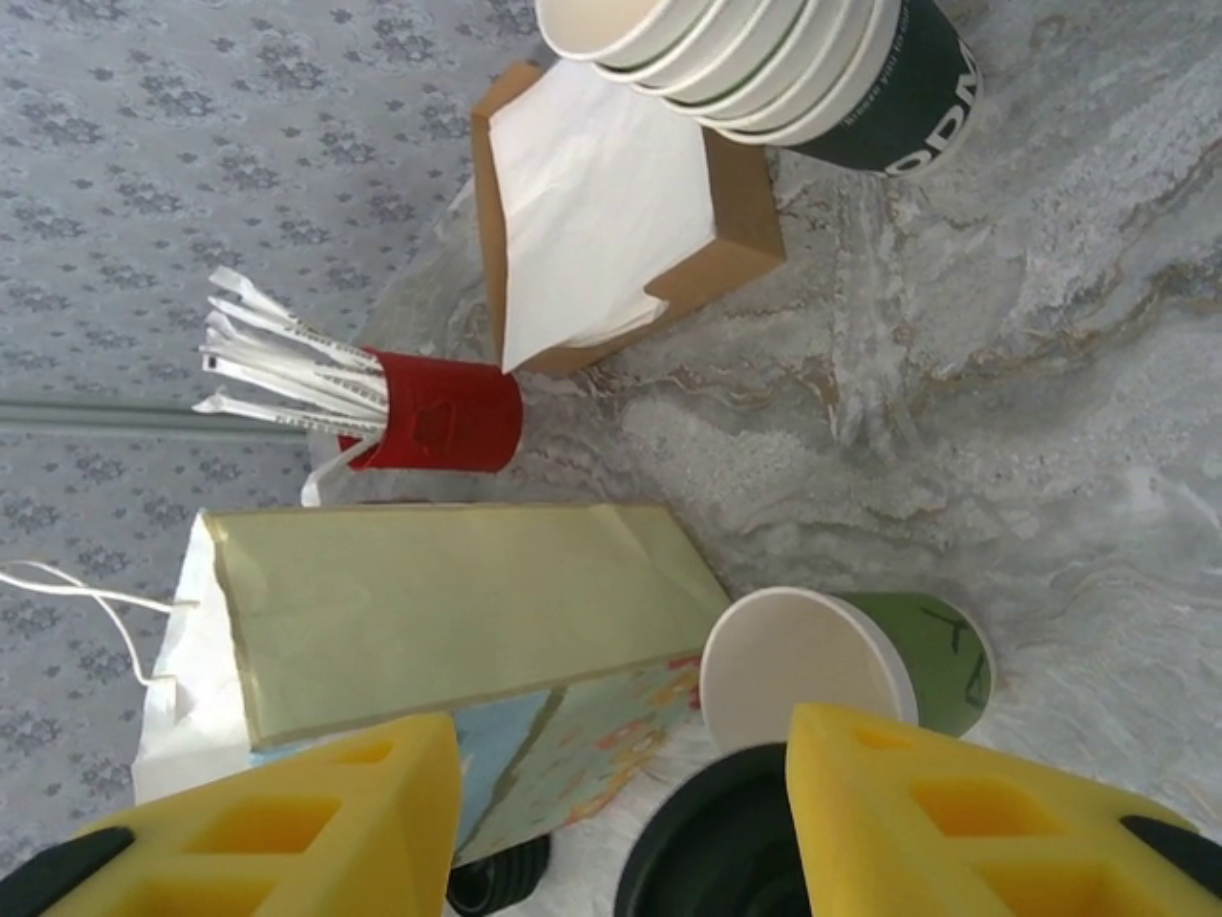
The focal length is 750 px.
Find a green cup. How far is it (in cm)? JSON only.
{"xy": [905, 658], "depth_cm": 25.8}
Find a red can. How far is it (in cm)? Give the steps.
Pixel: (455, 411)
Opposite edges: (433, 468), (446, 360)
Apparent size = √((446 - 433)² + (468 - 360)²) = 109 px
Actual size ≈ 8.4 cm
Distance = focal length × actual size / apparent size = 750 × 8.4 / 109 = 57.8 cm
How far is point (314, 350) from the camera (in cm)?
56.9
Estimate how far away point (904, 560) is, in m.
0.356
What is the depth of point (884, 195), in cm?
36.6
